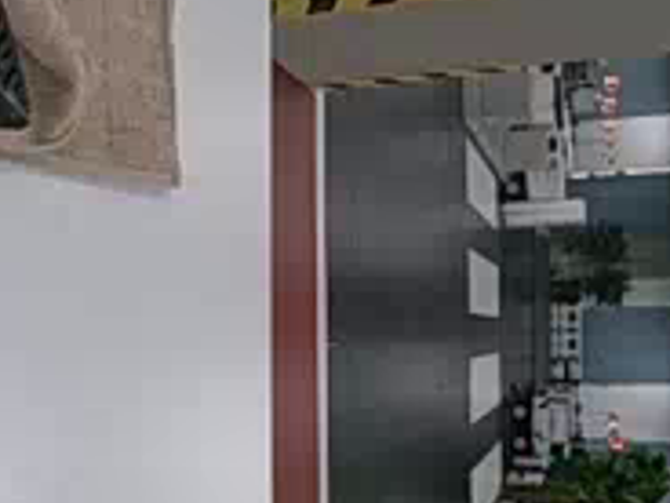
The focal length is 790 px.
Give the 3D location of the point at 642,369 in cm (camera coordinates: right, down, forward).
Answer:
(380.8, 147.2, 964.7)

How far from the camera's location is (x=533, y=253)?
33.306ft

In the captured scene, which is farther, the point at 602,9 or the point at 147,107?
the point at 602,9

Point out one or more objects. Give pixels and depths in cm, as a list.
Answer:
- towel (125,30): 44.2 cm

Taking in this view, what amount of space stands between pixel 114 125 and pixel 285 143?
247.1 centimetres

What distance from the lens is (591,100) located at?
9.913m

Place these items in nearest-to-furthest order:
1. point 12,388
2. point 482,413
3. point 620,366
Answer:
point 12,388, point 482,413, point 620,366

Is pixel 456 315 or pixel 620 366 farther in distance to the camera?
pixel 620 366

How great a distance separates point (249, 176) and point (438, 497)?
16.423 ft

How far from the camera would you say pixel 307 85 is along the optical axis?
3097mm

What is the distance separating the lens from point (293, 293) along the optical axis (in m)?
2.880

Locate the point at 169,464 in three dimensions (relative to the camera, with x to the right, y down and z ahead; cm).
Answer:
(-10.1, 13.0, 47.2)

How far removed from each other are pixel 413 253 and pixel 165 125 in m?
4.289

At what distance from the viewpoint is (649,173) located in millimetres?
9708

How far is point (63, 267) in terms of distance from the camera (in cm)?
39.3

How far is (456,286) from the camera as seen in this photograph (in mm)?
6123

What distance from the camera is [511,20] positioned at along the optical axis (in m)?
2.440

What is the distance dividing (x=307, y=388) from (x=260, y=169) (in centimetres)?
242.1
